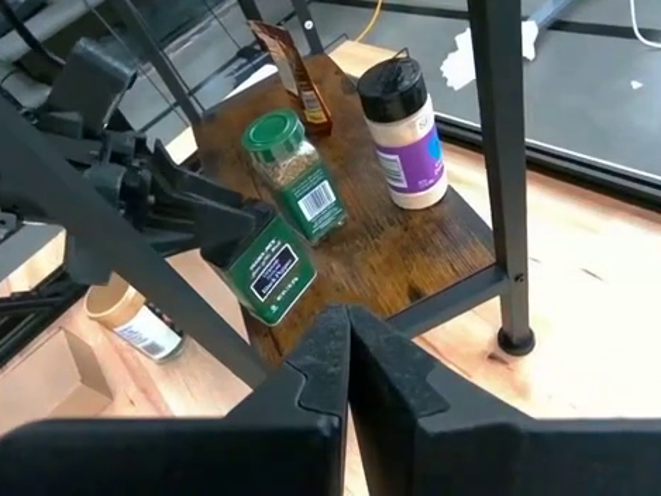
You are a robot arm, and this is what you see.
Which direction, right or left, gets the purple-white label over to the green-lidded jar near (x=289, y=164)? Answer: Left
Is the green-lidded jar narrow enough for a parallel gripper with a 80 millimetres stroke? Reply YES or NO. Answer: YES
